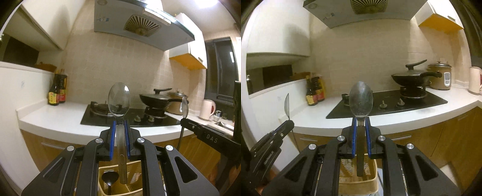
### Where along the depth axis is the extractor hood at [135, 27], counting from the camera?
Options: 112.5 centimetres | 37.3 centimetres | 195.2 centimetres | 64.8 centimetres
64.8 centimetres

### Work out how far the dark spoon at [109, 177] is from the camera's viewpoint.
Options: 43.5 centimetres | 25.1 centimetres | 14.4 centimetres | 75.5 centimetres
14.4 centimetres

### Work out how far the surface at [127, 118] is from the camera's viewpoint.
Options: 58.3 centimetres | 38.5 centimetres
58.3 centimetres

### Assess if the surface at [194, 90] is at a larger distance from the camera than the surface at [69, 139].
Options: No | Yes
Yes

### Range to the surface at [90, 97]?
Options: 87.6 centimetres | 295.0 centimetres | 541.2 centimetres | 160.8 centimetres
87.6 centimetres

